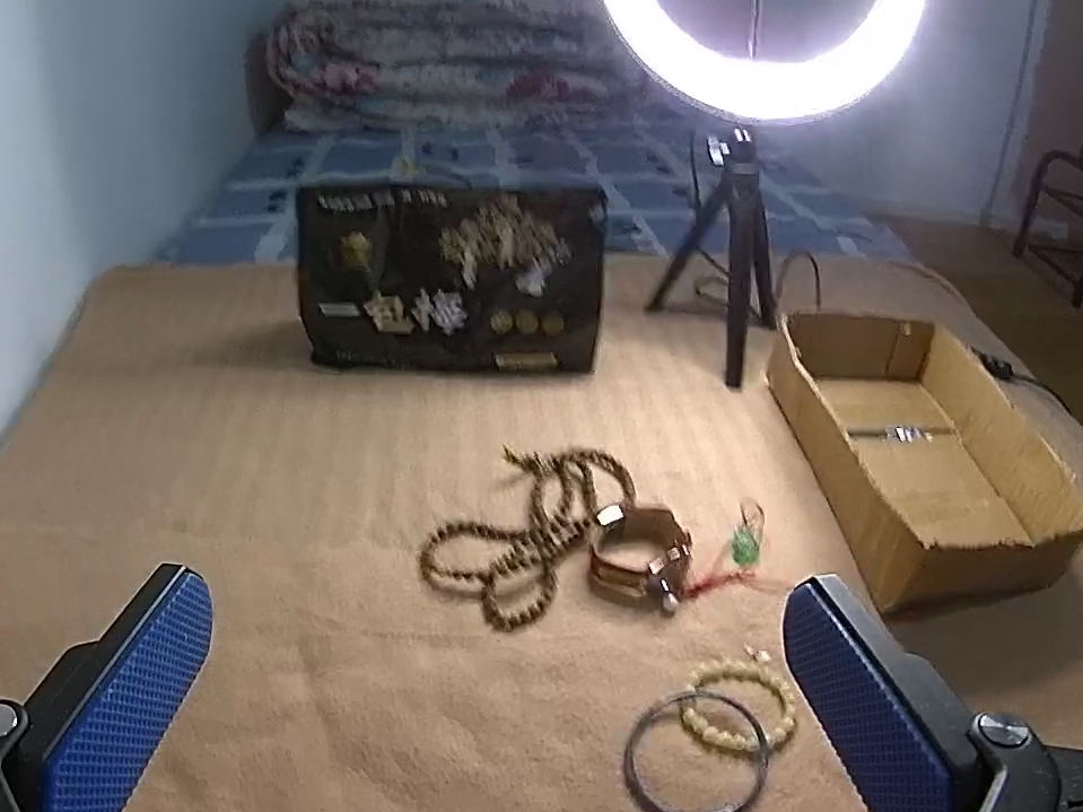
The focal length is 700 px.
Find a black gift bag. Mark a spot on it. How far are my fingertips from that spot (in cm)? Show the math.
Where the fingertips would meet: pixel (488, 560), depth ≈ 13.1 cm
Black gift bag: pixel (451, 281), depth ≈ 52.5 cm
Forward = object depth − fingertip depth = 52.5 − 13.1 = 39.4 cm
Right of the fingertips ≈ -2.9 cm
Down from the fingertips ≈ -10.8 cm
Total distance = √(forward² + right² + down²) = √(39.4² + (-2.9)² + (-10.8)²) = 41.0 cm
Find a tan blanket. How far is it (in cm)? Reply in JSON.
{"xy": [307, 795], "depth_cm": 27.0}
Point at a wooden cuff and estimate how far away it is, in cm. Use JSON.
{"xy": [640, 553], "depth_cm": 39.7}
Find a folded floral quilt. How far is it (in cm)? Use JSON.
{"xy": [433, 40], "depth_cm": 113.3}
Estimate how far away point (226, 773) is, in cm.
27.4
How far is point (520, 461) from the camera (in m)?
0.461
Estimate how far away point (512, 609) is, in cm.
36.5
